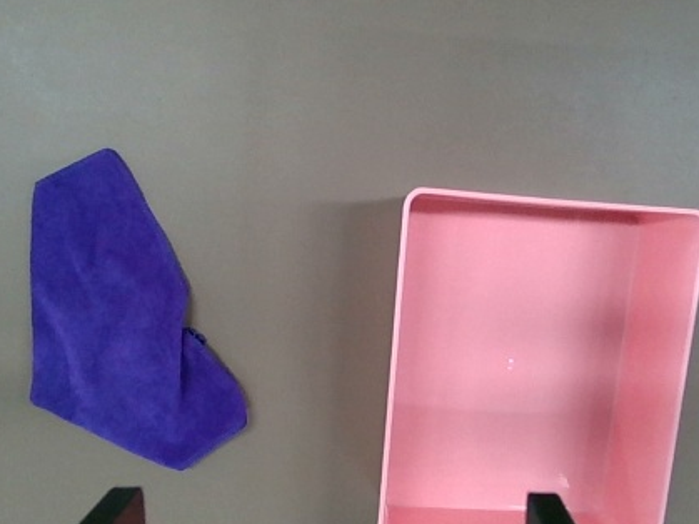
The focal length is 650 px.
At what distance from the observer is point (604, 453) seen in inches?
23.84

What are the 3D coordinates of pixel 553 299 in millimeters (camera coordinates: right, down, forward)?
(188, 35, 586)

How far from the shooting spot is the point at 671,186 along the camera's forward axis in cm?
57.7

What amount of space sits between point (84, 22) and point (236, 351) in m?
0.31

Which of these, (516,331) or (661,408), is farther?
(516,331)

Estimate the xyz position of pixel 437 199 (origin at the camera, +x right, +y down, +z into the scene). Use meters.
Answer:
(0.078, -0.055, 0.567)

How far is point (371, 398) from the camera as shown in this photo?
1.978ft

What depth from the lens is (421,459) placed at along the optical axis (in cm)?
61.1

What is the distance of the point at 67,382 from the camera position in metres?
0.60

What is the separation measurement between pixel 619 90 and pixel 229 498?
0.52 metres

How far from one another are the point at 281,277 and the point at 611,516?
1.252ft

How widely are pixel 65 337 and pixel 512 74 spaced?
464mm

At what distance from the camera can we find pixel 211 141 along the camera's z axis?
22.53 inches

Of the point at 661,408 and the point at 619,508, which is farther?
the point at 619,508

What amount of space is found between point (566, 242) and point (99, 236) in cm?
41.9

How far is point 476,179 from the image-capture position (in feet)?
1.89

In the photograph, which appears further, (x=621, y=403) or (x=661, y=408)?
(x=621, y=403)

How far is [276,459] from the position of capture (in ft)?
2.01

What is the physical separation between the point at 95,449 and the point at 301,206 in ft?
0.98

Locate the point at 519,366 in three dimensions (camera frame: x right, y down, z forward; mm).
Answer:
(159, 98, 595)

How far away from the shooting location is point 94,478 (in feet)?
2.02
